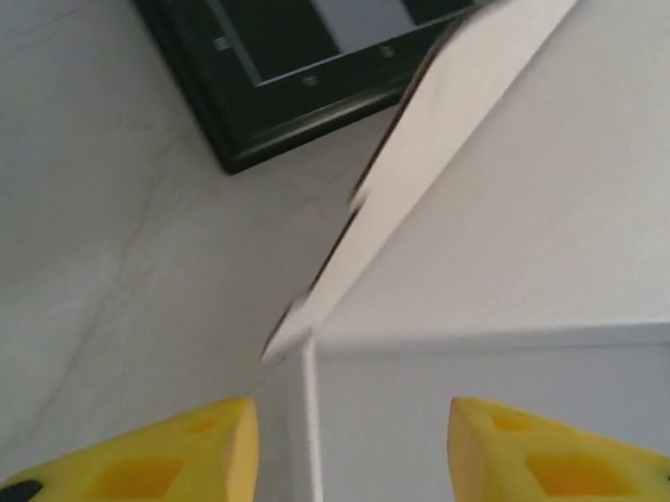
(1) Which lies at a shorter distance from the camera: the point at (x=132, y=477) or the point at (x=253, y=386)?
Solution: The point at (x=132, y=477) is closer.
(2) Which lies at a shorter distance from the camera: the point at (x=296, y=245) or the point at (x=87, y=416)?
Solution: The point at (x=87, y=416) is closer.
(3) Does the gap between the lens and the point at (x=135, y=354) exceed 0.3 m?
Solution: No.
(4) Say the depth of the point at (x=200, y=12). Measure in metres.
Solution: About 0.198 m from the camera.
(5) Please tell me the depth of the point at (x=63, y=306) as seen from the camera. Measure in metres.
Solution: Around 0.201 m.
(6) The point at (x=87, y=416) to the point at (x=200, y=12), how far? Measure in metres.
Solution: Just about 0.158 m.
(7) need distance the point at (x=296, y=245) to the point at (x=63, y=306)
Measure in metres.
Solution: Somewhere around 0.096 m.
